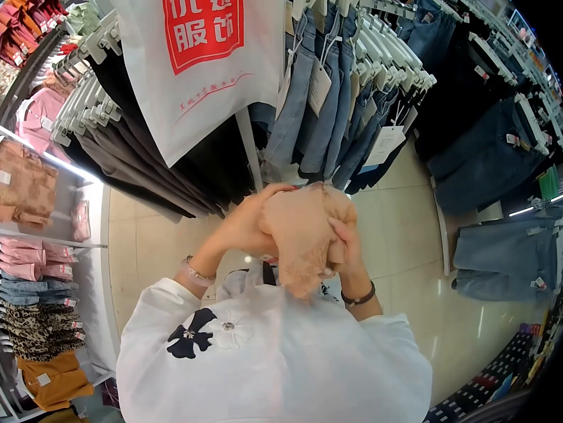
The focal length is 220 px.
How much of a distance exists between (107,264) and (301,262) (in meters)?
1.62

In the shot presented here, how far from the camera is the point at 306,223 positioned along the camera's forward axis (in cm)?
23.9

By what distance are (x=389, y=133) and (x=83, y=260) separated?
1.95m

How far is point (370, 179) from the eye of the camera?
2.081ft

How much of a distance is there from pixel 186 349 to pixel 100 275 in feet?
5.02

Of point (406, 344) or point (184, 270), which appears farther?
point (184, 270)

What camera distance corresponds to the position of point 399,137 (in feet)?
1.46

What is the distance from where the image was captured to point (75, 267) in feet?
3.56

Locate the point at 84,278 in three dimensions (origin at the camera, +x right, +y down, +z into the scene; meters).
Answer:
(-1.490, 0.530, 1.076)

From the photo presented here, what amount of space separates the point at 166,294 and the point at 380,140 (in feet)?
1.70

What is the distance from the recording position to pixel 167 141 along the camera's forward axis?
0.999ft

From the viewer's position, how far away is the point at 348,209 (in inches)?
10.17

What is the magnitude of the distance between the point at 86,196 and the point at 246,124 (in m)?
1.55

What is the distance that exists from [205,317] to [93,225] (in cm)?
156.8

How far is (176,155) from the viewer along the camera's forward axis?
0.34 m

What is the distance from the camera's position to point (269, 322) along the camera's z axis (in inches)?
10.14

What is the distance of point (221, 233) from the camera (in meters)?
0.30

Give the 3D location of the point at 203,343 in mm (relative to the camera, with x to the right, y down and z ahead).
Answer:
(-80, 145, 193)

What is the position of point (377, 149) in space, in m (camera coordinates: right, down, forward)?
(0.227, -0.142, 0.456)
